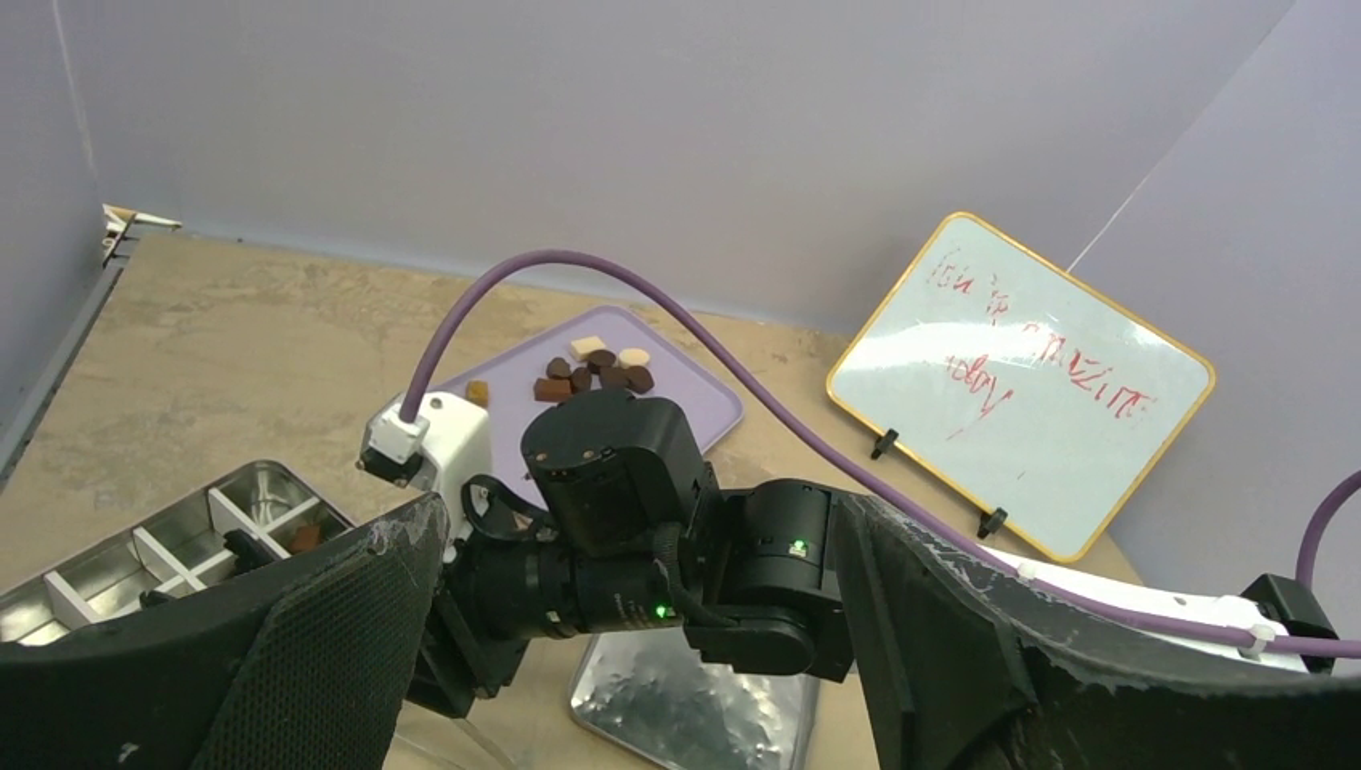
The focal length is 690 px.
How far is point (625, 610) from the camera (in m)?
0.319
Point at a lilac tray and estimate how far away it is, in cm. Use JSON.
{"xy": [711, 405], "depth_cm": 77.9}
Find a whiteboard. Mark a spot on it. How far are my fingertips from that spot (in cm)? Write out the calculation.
Where the fingertips would meet: pixel (654, 508), depth ~ 14.8 cm
Whiteboard: pixel (1037, 393), depth ~ 79.2 cm
Forward = object depth - fingertip depth = 79.2 - 14.8 = 64.4 cm
Right of the fingertips ~ 40.8 cm
Down from the fingertips ~ -2.3 cm
Straight-line distance = sqrt(forward**2 + right**2 + down**2) = sqrt(64.4**2 + 40.8**2 + (-2.3)**2) = 76.3 cm
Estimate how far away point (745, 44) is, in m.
0.693
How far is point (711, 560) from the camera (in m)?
0.314
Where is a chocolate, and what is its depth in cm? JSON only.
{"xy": [602, 360], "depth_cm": 74.8}
